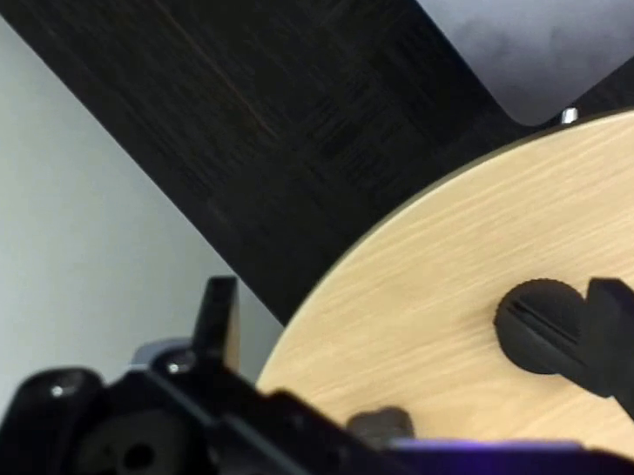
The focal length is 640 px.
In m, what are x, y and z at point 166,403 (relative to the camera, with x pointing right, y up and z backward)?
(-0.025, -0.028, -0.107)

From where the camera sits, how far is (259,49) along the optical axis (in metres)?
1.18

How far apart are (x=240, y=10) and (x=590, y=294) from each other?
1.12m

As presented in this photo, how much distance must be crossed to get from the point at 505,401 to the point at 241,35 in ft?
2.93

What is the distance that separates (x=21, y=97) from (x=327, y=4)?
21.99 inches

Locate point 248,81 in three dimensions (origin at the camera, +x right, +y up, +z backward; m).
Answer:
(-0.130, 0.296, -1.200)

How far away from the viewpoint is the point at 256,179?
4.092 feet

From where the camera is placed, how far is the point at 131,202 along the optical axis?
1135 mm

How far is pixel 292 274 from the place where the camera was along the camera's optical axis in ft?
4.22

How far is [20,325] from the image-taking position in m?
0.69

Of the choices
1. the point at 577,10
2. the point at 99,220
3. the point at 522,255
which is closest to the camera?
the point at 577,10

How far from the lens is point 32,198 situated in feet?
2.90

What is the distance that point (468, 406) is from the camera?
0.51m

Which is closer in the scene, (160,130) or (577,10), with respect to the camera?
(577,10)

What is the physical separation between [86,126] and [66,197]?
290 mm

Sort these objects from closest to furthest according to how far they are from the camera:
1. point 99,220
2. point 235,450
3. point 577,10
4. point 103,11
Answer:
point 235,450 → point 577,10 → point 99,220 → point 103,11

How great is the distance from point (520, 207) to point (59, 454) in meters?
0.41

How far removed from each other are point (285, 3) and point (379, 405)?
856 mm

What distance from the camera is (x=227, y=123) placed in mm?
1227

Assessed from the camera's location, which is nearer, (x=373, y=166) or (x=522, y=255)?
(x=522, y=255)

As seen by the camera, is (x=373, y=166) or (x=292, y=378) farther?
(x=373, y=166)

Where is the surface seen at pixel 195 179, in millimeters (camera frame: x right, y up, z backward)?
(-243, 116, -1264)

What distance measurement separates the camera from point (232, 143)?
1236 millimetres
